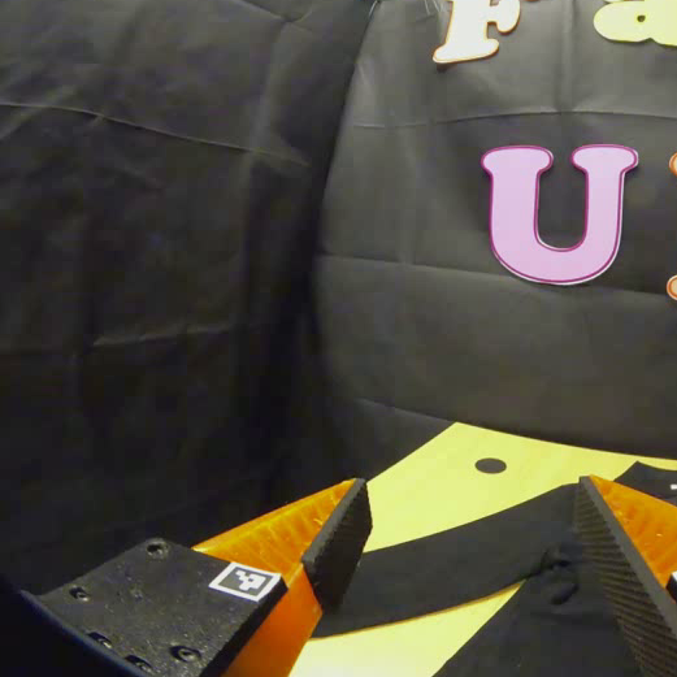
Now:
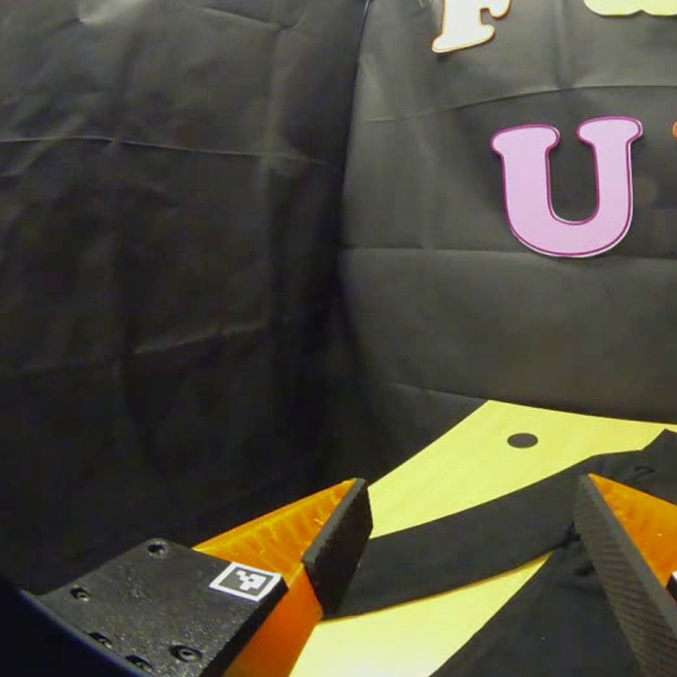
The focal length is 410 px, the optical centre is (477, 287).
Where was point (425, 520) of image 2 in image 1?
[393, 542]
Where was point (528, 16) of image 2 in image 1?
[535, 34]
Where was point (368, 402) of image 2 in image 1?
[329, 416]
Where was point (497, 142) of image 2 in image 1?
[488, 160]
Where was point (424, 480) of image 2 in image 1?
[391, 500]
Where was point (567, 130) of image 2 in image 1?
[561, 154]
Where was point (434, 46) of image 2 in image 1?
[435, 55]
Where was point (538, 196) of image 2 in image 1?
[525, 219]
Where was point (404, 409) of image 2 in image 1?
[366, 426]
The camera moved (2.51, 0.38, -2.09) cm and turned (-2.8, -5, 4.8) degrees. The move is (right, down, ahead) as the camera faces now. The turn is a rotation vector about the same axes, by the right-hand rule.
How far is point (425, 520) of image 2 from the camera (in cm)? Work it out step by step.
In image 1: (393, 542)
Lens distortion: too large to triangulate
Depth ~ 43.8 cm
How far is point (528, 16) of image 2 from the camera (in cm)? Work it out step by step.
In image 1: (535, 34)
Lens distortion: too large to triangulate
Depth ~ 73.4 cm
